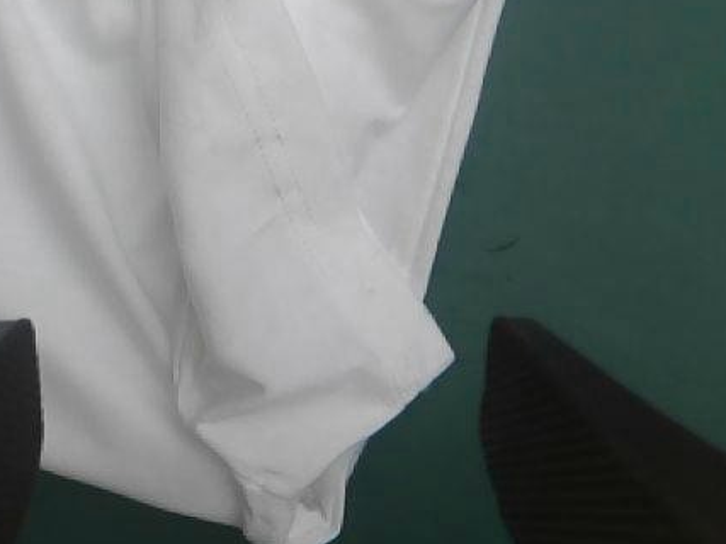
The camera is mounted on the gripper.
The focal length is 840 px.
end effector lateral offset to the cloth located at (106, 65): 4cm left
